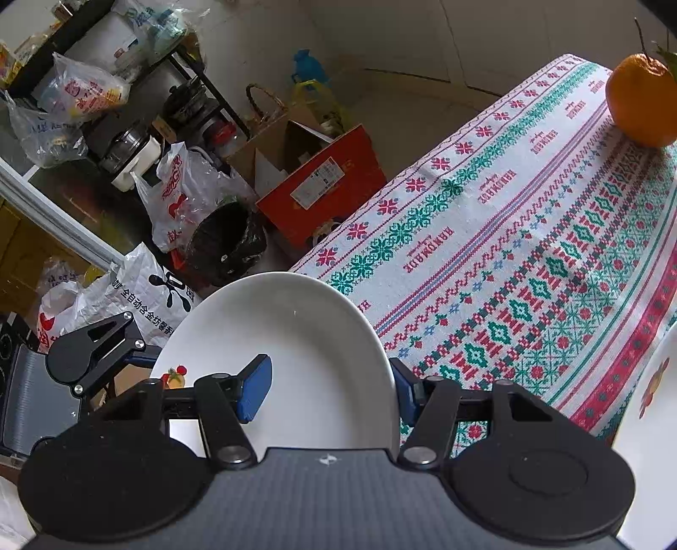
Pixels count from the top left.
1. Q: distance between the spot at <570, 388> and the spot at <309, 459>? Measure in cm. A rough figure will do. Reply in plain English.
~14 centimetres
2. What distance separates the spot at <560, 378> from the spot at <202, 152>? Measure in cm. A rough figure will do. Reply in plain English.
It's about 136 centimetres.
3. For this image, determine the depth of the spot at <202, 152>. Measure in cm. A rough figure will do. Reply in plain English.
115 centimetres or so.
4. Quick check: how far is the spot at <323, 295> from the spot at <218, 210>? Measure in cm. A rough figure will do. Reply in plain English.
About 85 centimetres.
